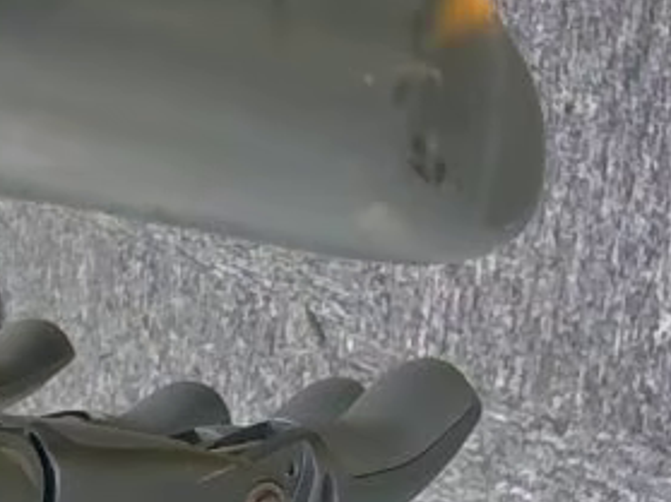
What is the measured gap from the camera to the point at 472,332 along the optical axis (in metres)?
0.862

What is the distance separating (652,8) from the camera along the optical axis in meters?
0.714

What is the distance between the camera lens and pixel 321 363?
0.981 meters

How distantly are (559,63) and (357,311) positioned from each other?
0.957 feet

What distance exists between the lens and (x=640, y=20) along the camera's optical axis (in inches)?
28.43

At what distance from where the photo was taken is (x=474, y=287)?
85.1 centimetres

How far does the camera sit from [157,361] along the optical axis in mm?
1144

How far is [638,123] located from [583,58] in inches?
2.38

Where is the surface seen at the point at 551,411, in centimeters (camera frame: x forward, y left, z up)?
(82.6, -15.7, -11.8)

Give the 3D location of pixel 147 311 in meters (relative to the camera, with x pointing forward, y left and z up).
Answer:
(1.144, 0.210, -0.066)

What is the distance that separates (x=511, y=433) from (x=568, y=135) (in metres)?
0.240

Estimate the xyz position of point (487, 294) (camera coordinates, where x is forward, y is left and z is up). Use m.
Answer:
(0.846, -0.114, -0.032)

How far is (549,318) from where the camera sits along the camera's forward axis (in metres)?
0.813

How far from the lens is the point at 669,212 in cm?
73.6

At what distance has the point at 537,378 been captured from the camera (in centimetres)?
82.9
